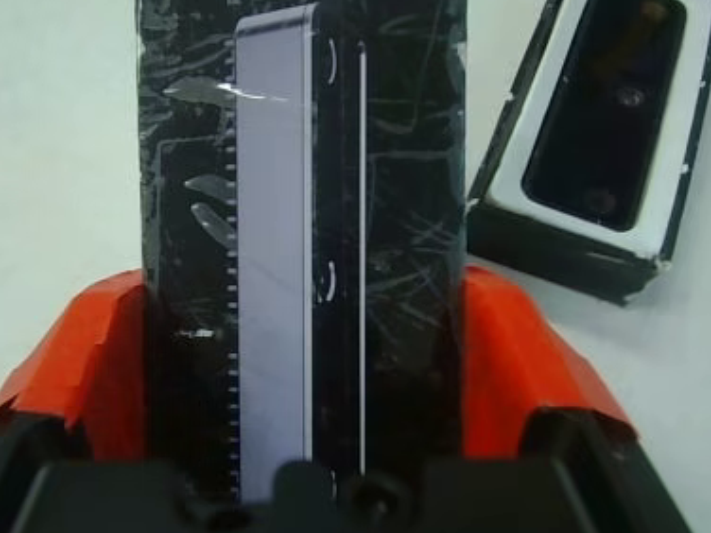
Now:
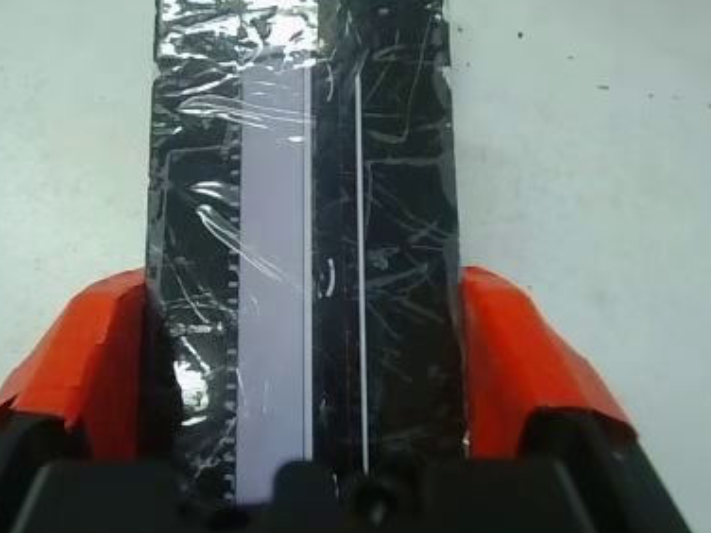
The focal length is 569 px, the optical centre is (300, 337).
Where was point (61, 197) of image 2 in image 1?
hidden
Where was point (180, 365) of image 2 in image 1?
moved
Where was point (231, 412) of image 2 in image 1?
moved
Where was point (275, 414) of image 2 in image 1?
moved
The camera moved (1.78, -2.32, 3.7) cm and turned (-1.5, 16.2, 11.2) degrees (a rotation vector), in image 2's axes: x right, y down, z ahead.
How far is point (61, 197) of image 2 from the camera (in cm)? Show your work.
Same point in image 1: hidden, so can't triangulate
Estimated depth ≈ 14.2 cm
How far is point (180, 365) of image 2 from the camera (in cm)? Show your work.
Same point in image 1: it moved, so can't triangulate
Estimated depth ≈ 10.7 cm
